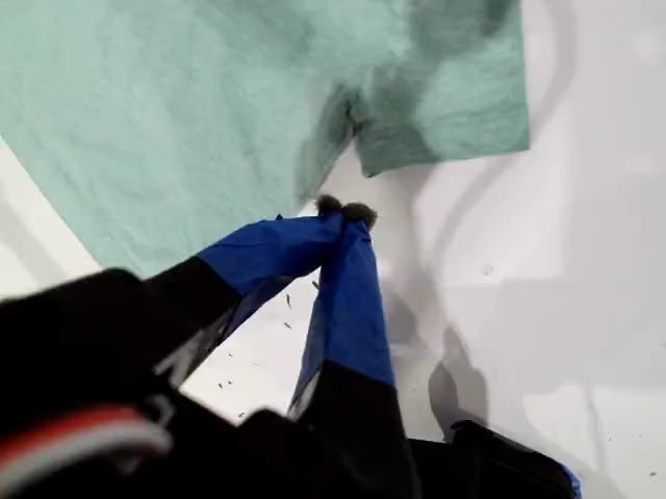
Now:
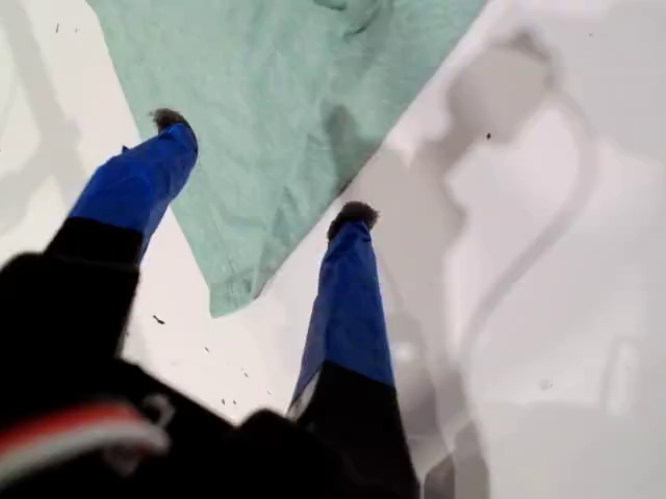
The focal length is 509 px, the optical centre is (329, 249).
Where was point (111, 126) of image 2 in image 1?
[17, 162]
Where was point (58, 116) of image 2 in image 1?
out of view
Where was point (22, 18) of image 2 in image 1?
out of view
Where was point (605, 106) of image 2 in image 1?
out of view
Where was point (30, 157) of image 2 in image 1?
out of view
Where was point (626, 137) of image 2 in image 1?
out of view
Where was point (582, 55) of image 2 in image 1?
out of view
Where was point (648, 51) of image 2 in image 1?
out of view
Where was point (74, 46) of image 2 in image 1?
out of view
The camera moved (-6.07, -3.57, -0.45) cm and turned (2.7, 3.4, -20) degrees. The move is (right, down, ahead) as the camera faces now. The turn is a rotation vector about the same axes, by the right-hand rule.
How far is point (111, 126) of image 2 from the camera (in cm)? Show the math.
In image 1: (17, 162)
Lens distortion: small
Corrected for the turn = (17, 162) rotated by (-2.7, -3.4, 20) degrees = (25, 74)
Parallax in x = 25 − 111 = -86 px
Pixels from centre = 25 − 329 = -304 px
Depth = (focal length × move right − pixels from centre × move ahead) / parallax = (509 × (-6.07) − (-304) × (-0.45)) / (-86) = (-3089.63 − 136.8) / (-86) = -3226.43 / (-86) = 37.5 cm
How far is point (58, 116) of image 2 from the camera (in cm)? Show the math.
In image 1: out of view, so can't triangulate
Depth ≈ 39.5 cm
